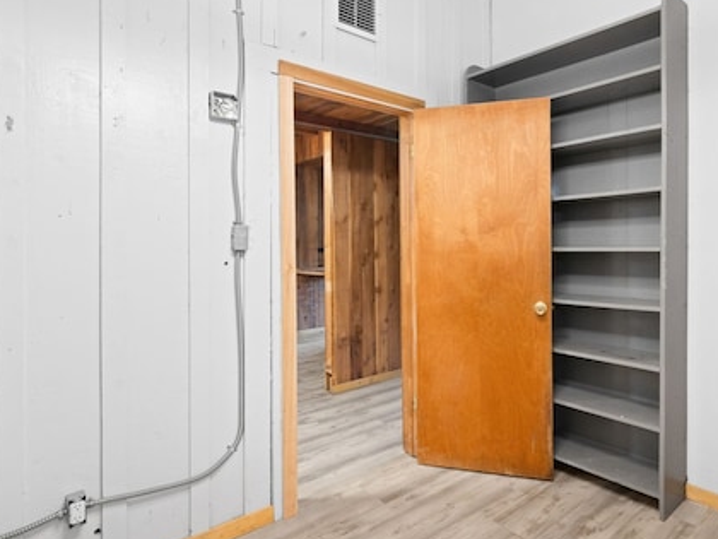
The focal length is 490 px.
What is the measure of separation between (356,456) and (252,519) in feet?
2.74

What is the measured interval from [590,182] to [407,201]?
1055 millimetres

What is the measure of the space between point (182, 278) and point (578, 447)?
2.18m

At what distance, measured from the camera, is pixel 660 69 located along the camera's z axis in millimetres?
1971

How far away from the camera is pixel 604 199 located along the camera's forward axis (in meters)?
2.47

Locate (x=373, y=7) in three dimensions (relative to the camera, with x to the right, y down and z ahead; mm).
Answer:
(91, -1355, 2506)

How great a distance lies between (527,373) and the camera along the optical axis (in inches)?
97.1

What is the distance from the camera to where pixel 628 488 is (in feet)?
7.40

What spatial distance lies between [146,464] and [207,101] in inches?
55.7

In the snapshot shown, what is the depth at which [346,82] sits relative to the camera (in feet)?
8.00

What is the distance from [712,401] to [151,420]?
240cm

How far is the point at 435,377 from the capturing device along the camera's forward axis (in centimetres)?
273

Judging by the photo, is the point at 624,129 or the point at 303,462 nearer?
the point at 624,129

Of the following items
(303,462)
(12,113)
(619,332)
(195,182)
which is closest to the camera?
(12,113)

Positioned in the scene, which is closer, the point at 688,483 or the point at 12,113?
the point at 12,113

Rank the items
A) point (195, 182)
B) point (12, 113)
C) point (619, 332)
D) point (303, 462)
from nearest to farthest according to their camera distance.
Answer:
point (12, 113) < point (195, 182) < point (619, 332) < point (303, 462)

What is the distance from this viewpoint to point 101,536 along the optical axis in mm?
1906

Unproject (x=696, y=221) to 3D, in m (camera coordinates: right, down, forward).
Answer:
(1.59, -0.22, 2.09)

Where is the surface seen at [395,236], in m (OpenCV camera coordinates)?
(0.38, -0.31, 4.60)

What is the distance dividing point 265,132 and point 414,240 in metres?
1.03

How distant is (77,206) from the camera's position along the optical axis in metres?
1.83

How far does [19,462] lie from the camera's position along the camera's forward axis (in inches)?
69.4

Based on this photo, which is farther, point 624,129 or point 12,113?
point 624,129
